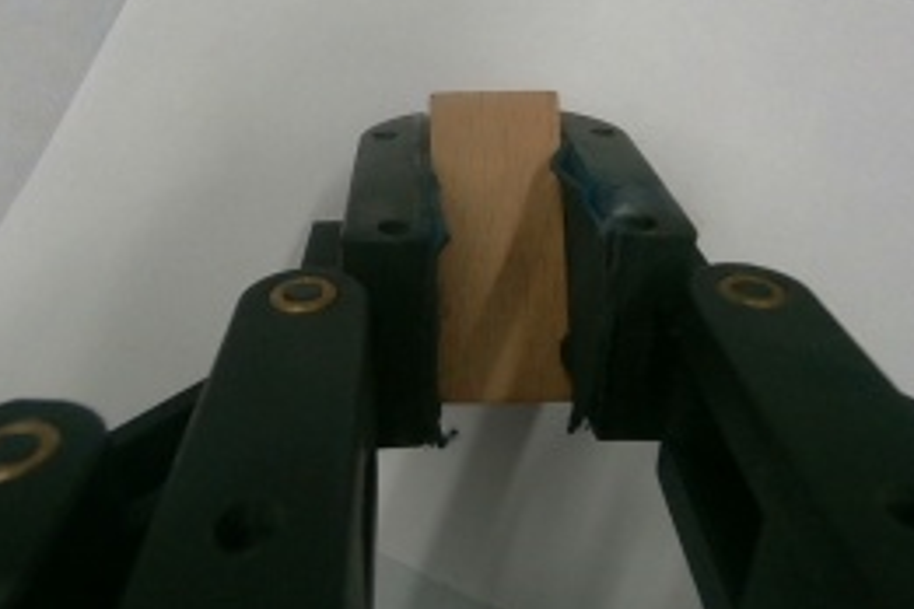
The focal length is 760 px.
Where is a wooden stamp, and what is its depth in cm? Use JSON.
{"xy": [502, 246], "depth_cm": 9.6}
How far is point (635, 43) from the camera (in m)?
0.112
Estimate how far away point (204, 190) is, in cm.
11.0
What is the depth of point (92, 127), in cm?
11.1
